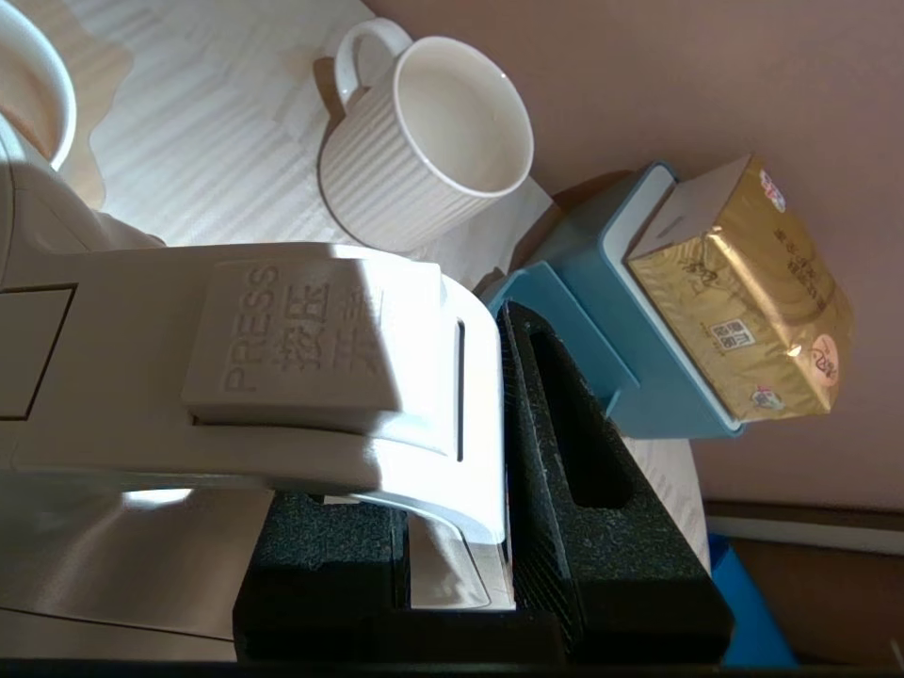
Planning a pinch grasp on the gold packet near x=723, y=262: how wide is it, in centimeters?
Best guess: 9.1 cm.
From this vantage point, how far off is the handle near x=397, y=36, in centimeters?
I'd estimate 32.1 cm.
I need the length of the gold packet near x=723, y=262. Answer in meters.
Somewhere around 0.162 m.
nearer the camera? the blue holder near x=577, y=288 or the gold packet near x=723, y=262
Pretty sure it's the gold packet.
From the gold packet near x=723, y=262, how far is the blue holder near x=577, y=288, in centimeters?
Estimated: 8.6 cm.
